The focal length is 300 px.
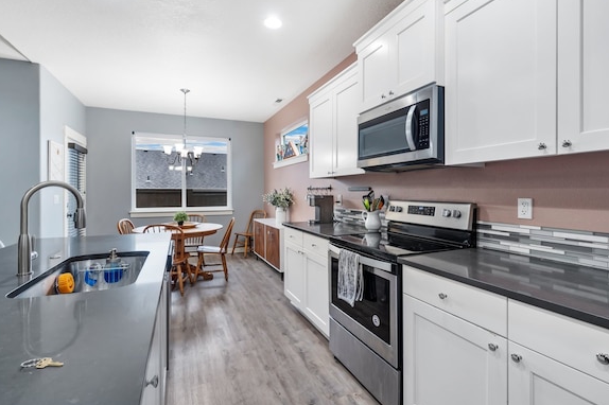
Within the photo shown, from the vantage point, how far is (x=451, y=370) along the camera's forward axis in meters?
1.37

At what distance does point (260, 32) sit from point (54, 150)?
298cm

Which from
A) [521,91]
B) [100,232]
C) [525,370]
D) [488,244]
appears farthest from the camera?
[100,232]

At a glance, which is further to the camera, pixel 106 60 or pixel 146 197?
pixel 146 197

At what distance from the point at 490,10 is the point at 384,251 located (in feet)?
4.41

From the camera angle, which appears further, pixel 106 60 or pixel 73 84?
pixel 73 84

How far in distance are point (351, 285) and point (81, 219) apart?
156 centimetres

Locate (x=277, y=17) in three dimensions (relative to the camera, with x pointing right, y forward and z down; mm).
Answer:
(-227, 2487, -1547)

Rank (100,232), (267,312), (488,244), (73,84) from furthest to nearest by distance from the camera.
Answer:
(100,232)
(73,84)
(267,312)
(488,244)

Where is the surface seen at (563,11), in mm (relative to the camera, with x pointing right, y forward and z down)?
(1054, 1228, -780)

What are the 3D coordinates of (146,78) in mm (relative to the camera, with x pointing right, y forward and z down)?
(-2036, 3842, -1597)

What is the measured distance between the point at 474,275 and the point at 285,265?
2271 mm

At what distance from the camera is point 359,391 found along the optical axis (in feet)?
6.38

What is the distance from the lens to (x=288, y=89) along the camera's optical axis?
4311mm

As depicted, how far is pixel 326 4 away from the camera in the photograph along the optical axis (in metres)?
2.32

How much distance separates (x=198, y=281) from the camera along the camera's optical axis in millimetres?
4211

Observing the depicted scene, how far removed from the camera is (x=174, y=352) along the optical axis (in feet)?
7.79

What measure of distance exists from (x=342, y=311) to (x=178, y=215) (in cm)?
280

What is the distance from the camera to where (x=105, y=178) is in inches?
207

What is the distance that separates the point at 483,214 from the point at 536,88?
776 mm

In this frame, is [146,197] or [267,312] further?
[146,197]

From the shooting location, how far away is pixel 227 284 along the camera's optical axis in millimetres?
4018

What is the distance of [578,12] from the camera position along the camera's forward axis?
1.19 metres
